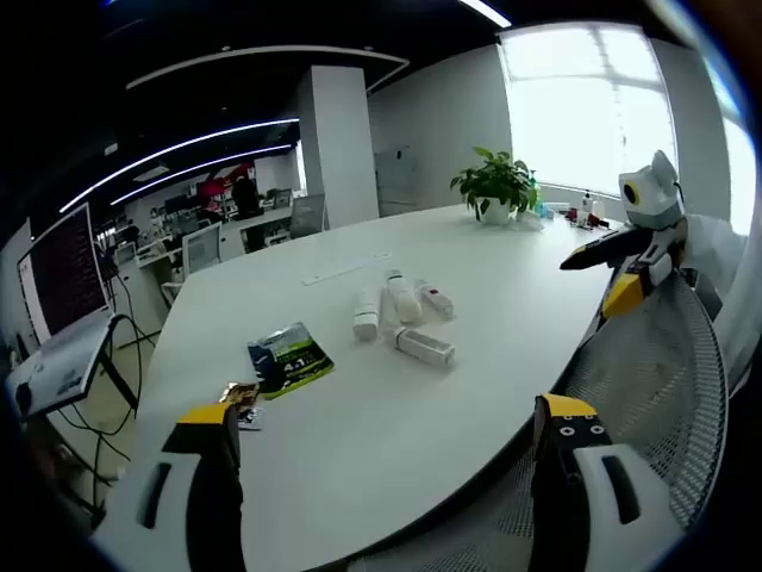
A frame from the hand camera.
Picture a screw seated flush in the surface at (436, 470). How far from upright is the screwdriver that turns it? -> about 0 degrees
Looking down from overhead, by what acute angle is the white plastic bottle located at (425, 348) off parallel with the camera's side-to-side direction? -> about 47 degrees
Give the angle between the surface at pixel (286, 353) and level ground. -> about 1 degree
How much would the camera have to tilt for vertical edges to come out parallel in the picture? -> about 25 degrees
